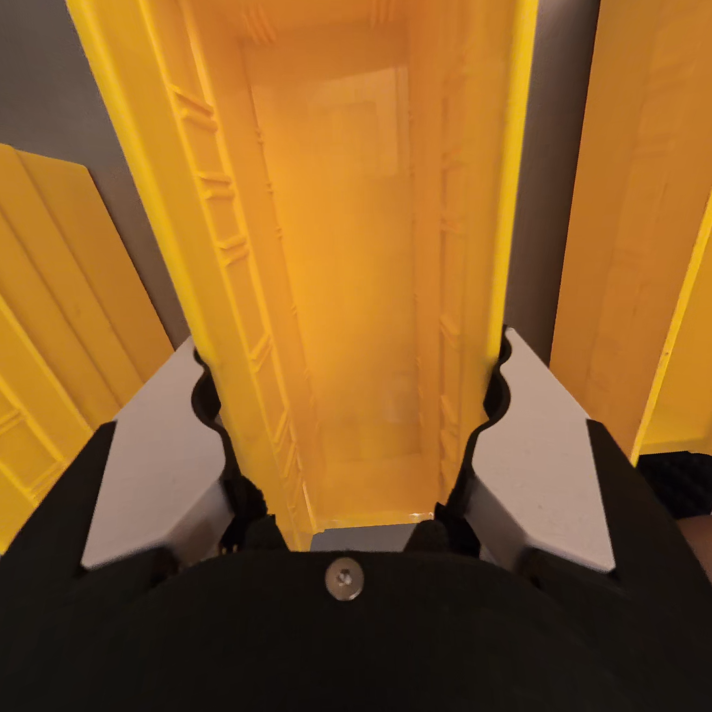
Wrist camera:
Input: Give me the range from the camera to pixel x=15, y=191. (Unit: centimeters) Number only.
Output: 14.4
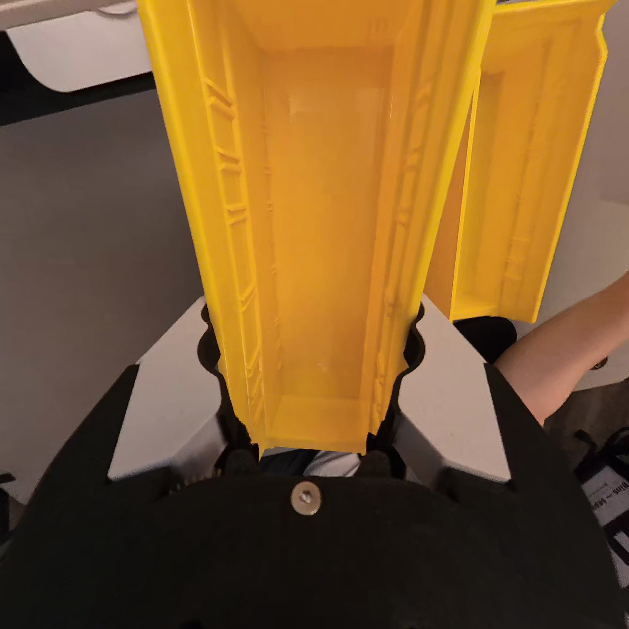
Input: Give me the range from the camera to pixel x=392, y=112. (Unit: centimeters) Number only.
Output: 15.3
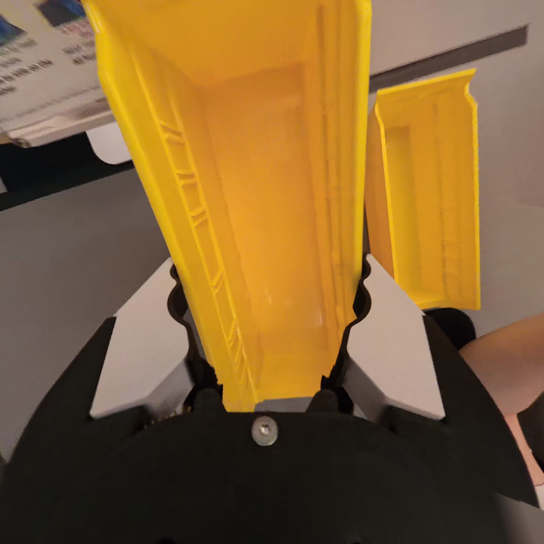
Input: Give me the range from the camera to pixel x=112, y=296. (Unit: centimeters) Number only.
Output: 41.0
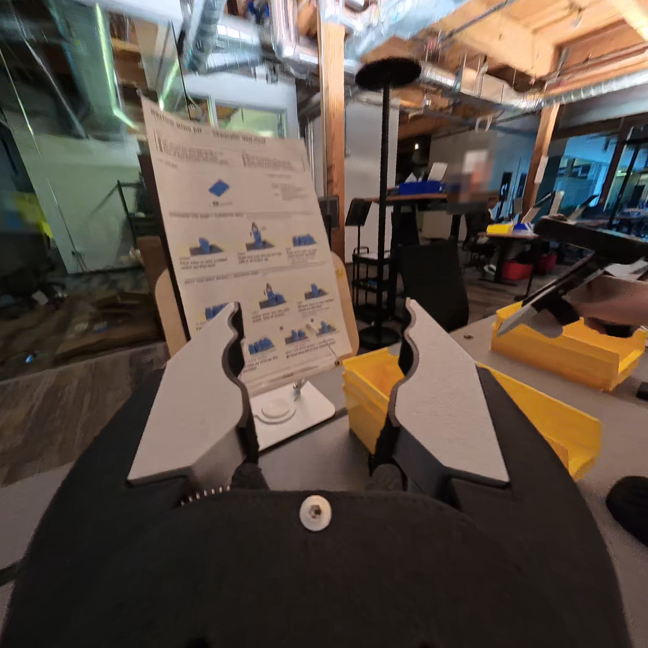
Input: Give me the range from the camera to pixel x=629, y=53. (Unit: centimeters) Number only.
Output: 384.8
